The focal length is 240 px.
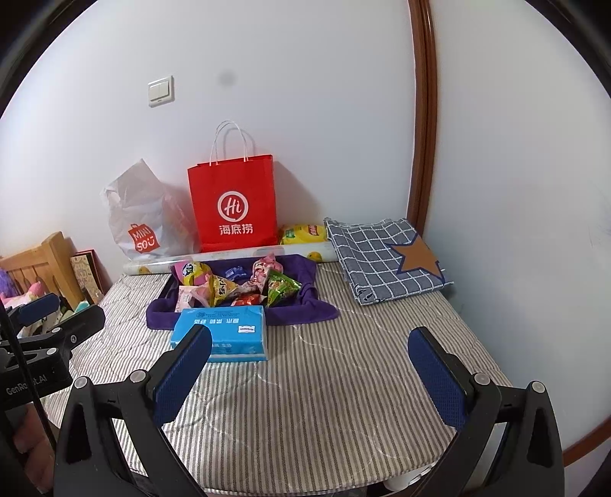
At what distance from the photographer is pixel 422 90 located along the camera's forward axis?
0.515 m

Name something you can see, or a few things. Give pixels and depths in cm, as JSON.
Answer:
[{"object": "blue tissue pack", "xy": [225, 329], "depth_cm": 33.9}, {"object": "red paper bag", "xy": [232, 203], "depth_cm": 57.7}, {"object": "yellow packet", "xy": [303, 233], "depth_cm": 68.5}, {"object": "white plastic bag", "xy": [144, 214], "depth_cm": 50.2}]

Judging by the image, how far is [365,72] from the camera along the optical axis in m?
0.511

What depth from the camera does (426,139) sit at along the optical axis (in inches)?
23.63

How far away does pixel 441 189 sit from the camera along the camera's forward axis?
61.1 cm

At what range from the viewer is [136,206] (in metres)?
0.479

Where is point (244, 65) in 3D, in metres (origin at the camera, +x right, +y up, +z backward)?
(-0.182, 0.537, -0.465)

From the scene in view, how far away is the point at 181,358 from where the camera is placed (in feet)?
0.254

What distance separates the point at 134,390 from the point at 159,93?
0.769m

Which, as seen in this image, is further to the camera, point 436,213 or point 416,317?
point 436,213

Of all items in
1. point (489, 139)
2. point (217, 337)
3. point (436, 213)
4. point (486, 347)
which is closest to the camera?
point (217, 337)

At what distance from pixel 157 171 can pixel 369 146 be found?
2.172 ft

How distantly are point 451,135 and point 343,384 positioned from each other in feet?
2.180

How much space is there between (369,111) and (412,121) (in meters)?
0.151

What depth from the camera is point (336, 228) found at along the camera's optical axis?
62.3 cm

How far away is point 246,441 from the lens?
23.2cm

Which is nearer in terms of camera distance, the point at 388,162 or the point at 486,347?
the point at 486,347

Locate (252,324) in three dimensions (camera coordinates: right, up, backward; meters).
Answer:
(-0.091, -0.100, -0.353)
